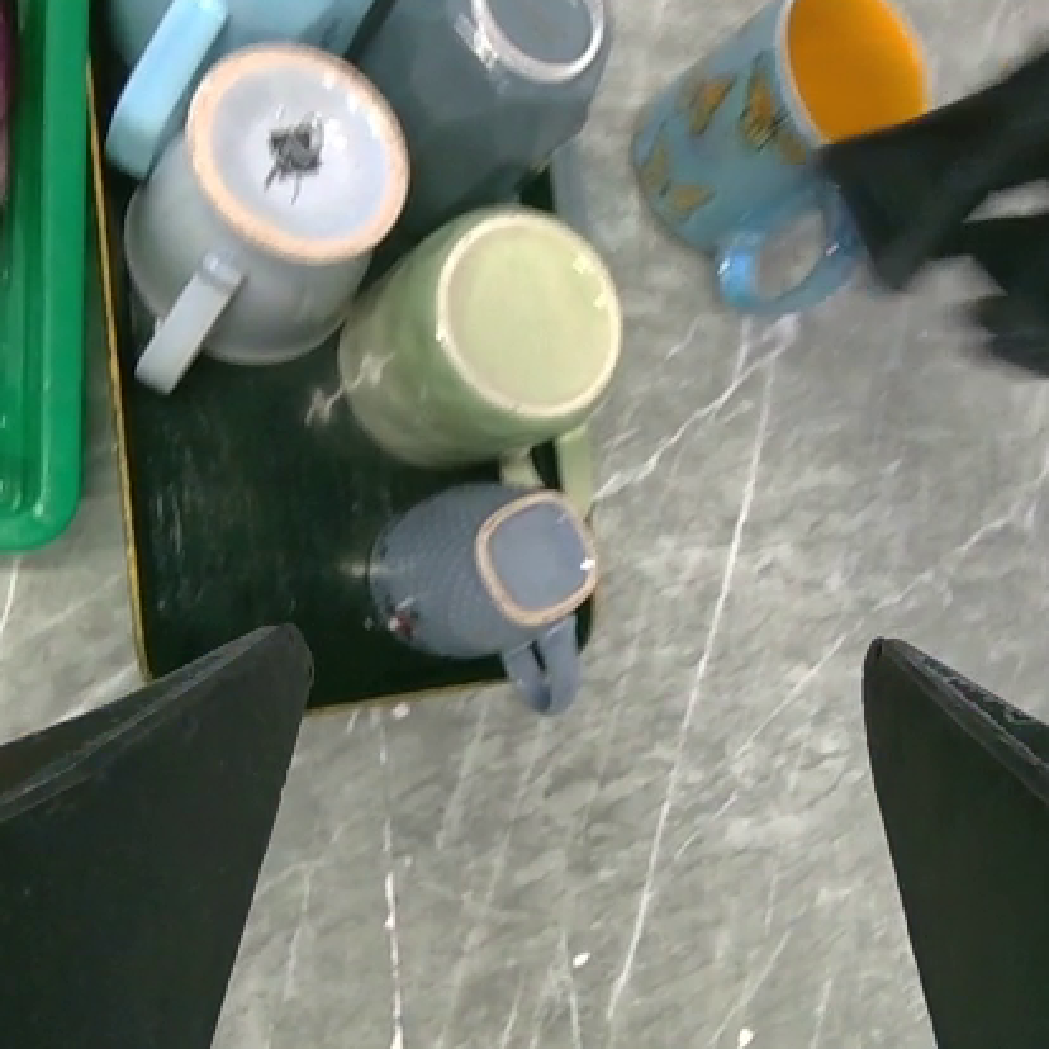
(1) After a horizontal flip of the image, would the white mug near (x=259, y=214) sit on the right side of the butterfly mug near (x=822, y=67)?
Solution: yes
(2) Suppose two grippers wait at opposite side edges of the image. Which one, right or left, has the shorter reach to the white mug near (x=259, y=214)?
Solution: left
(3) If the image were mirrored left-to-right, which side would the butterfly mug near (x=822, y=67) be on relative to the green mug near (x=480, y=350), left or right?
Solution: left
